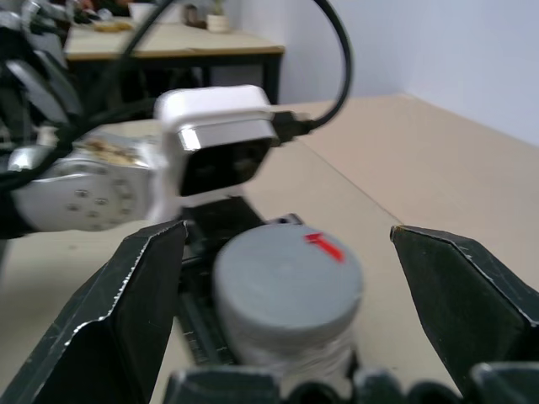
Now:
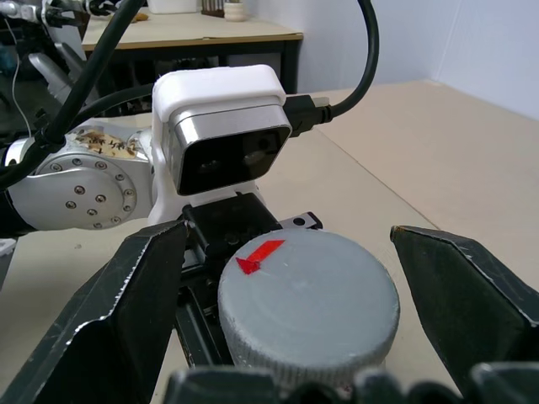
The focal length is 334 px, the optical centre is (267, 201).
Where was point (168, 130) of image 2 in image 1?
[172, 139]
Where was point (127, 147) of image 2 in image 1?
[126, 155]
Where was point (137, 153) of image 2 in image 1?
[135, 160]
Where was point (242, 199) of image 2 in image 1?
[233, 202]
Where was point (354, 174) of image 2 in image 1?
[333, 181]
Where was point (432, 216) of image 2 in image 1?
[403, 218]
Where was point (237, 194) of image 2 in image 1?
[228, 196]
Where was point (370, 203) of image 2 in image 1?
[347, 207]
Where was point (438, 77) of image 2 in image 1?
[411, 92]
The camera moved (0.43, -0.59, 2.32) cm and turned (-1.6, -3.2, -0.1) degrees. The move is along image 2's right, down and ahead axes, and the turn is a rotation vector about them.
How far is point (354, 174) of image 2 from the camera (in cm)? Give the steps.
In image 1: (333, 181)
Lens distortion: small
With the camera's turn undone = (333, 181) rotated by (1.6, 3.2, 0.1) degrees = (353, 171)
Disparity in y = 171 − 174 = -3 px, too small to triangulate
Depth by eye ≈ 41.6 cm
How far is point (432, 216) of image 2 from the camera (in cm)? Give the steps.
In image 1: (403, 218)
Lens distortion: small
With the camera's turn undone = (403, 218) rotated by (1.6, 3.2, 0.1) degrees = (425, 209)
Disparity in x = 425 − 432 = -7 px, too small to triangulate
Depth by eye ≈ 34.5 cm
